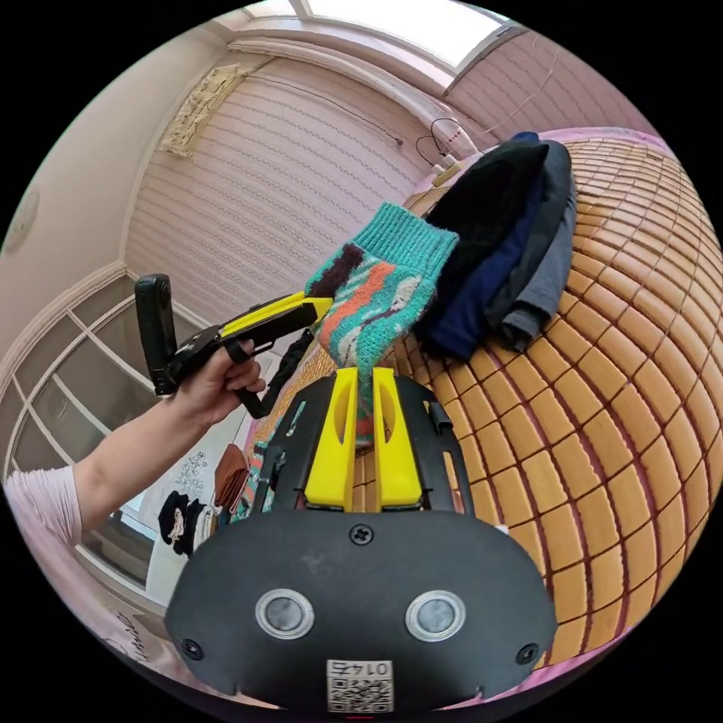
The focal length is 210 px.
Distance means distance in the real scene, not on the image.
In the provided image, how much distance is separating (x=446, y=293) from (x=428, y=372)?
0.10 meters

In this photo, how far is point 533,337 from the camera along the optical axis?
151mm

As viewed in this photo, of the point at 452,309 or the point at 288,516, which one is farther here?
the point at 452,309

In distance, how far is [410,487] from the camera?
6.1cm

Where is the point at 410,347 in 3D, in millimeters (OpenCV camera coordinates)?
(70, -31, 313)

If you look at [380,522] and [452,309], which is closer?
[380,522]

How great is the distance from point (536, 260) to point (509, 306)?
2.70 inches

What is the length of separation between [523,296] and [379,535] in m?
0.21

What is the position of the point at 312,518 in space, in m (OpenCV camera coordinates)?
(-0.013, 0.040, 0.047)

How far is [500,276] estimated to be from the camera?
0.18 metres

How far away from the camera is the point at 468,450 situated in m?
0.16

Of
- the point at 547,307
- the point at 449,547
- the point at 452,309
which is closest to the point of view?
the point at 449,547

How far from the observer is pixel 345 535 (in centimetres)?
4.3

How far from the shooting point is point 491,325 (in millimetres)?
184

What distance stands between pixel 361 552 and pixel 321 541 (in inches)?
0.40

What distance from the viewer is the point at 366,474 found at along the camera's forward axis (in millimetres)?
244

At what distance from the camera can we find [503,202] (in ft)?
0.58
